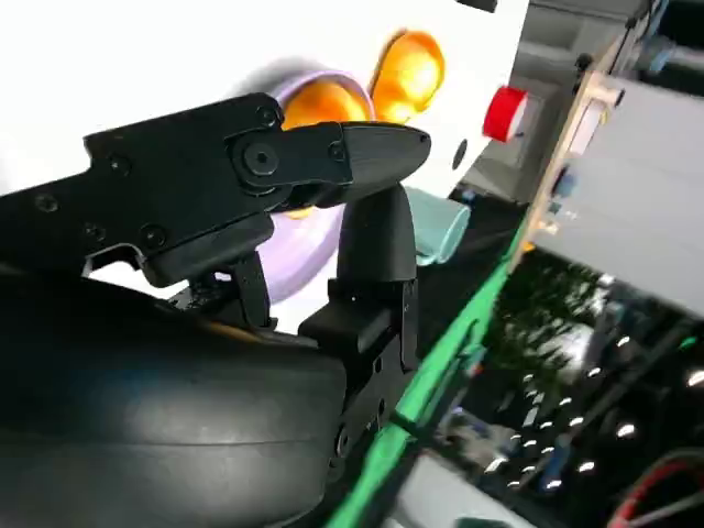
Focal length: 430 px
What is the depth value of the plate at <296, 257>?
15.3 in
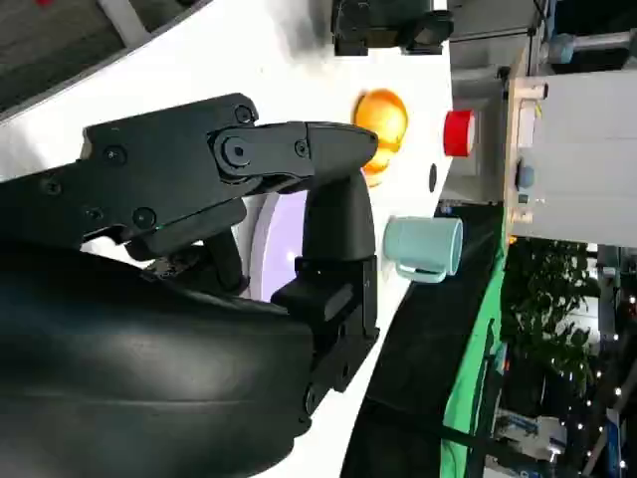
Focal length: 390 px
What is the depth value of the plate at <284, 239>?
12.7 in
